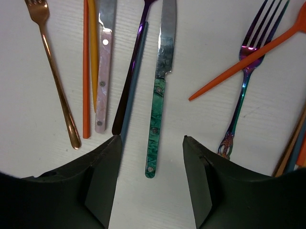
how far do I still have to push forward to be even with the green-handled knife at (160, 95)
approximately 7.1cm
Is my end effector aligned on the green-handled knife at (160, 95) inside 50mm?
yes
